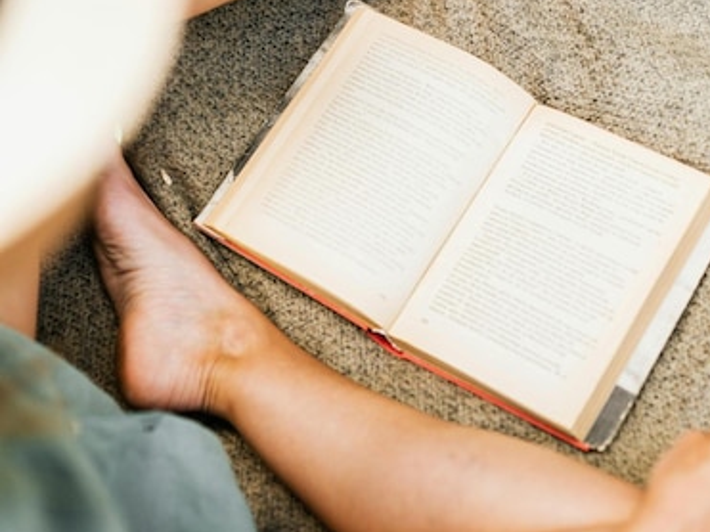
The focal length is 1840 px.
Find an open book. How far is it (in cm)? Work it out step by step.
Location: (473, 224)
Opposite edges: (266, 129), (676, 320)
Size in the image = √((676 - 266)² + (320 - 129)²) = 452 px
True size ≈ 27.0 cm
Distance = focal length · true size / size in the image = 1840 · 27.0 / 452 = 109.9 cm
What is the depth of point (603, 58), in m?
1.149
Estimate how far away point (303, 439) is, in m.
1.022
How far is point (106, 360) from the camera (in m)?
1.116
